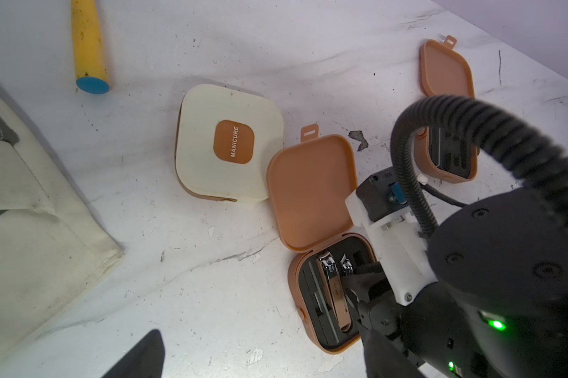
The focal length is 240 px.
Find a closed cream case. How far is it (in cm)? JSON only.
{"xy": [227, 145], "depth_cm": 24.1}
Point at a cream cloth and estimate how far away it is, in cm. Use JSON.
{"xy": [4, 219], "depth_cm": 19.7}
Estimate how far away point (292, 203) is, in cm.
25.6
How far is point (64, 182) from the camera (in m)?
0.211
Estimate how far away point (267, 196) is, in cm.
24.9
